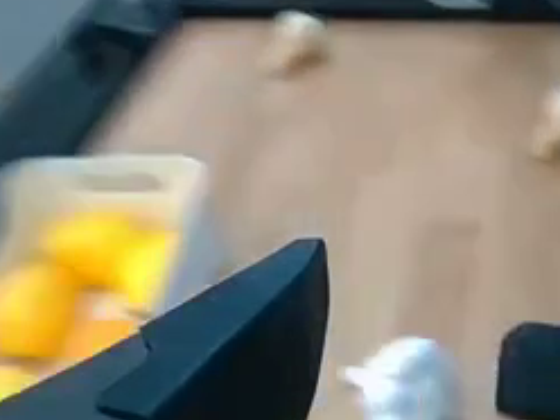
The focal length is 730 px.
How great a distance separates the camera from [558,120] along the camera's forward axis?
54.7 cm

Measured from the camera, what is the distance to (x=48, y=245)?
54.4 centimetres

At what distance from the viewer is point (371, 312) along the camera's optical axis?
1.620 feet

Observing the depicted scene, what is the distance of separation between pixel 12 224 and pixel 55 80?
79.8cm

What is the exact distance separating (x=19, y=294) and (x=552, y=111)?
39.4 cm

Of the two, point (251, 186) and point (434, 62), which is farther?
point (434, 62)

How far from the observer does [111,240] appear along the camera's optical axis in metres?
0.531

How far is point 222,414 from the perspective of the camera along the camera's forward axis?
77mm

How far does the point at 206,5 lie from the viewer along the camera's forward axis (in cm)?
81.3

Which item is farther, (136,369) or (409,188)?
(409,188)

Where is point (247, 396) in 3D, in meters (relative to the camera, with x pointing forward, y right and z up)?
(0.082, -0.003, -0.020)

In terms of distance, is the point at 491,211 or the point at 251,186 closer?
the point at 491,211

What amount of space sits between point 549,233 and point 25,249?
14.14 inches

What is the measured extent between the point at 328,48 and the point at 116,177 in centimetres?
28.6

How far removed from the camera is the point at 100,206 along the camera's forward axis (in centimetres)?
55.5

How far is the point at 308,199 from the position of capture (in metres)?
0.585

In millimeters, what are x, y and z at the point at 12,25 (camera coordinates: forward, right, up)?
(2733, -885, 634)

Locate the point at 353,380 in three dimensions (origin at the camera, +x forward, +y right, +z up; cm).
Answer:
(45.2, 4.6, -10.3)

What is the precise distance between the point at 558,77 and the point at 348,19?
9.54 inches

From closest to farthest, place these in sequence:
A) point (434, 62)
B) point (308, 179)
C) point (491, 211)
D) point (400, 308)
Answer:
1. point (400, 308)
2. point (491, 211)
3. point (308, 179)
4. point (434, 62)

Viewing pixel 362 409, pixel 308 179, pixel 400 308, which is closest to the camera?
pixel 362 409

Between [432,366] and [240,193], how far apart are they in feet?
0.834

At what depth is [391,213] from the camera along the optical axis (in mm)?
555
